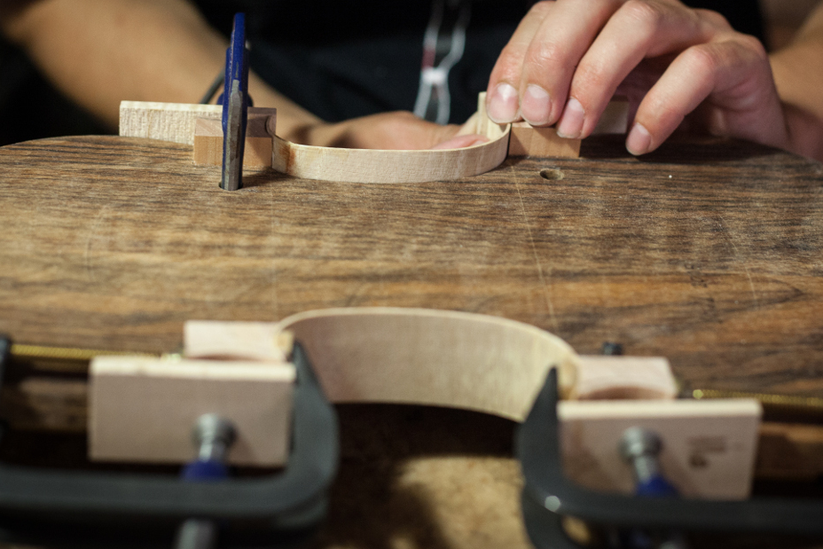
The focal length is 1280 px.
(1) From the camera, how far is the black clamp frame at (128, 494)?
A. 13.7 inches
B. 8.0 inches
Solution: A
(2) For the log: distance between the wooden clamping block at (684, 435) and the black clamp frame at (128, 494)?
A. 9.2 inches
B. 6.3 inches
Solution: B
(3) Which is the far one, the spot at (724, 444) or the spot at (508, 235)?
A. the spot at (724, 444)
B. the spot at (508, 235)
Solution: B
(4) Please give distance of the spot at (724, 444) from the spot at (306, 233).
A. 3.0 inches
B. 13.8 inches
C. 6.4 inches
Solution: C
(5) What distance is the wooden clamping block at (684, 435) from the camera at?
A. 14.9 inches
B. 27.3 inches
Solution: A
